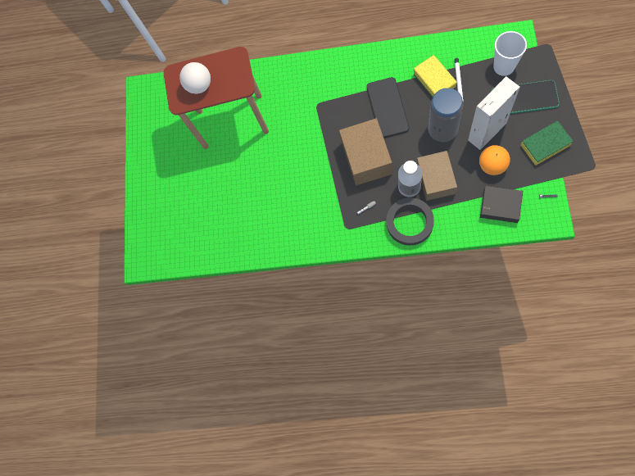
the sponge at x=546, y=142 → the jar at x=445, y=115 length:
0.27m.
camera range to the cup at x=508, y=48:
1.50m.
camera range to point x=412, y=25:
2.60m.
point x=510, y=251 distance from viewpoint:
2.30m.
